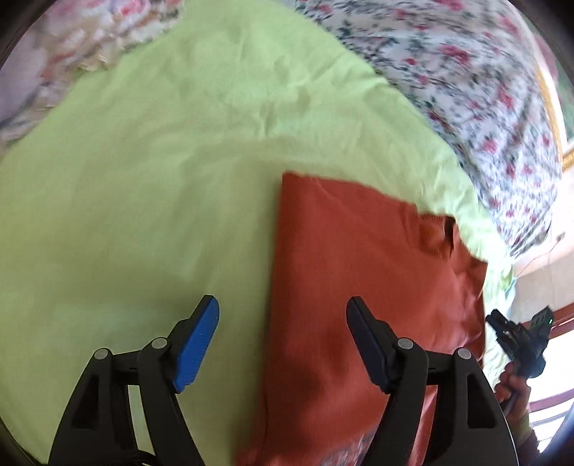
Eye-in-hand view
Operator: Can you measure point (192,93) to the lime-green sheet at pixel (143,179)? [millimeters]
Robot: 99 mm
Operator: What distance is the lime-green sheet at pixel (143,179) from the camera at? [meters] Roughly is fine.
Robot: 0.13 m
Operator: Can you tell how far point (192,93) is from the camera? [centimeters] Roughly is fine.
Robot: 16 cm
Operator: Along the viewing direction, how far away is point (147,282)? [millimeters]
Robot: 112 mm
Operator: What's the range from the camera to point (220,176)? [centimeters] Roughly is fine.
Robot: 16 cm
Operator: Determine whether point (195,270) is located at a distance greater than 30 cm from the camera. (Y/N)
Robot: N
